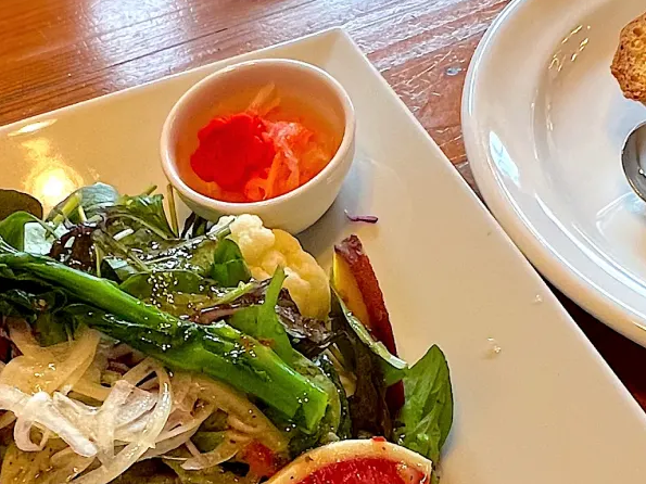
- What depth would a depth sensor at the camera report for the cauliflower floret, in cm? Number only.
= 45.7
- What depth would a depth sensor at the camera report for the small white ramekin at (237, 99), in cm? Number only.
= 51.5
- What depth would a depth sensor at the camera report for the broccolini stalk, in cm? Number only.
= 41.0
- Hey, how wide's the small white ramekin at (237, 99), in cm? Number only.
= 6.7
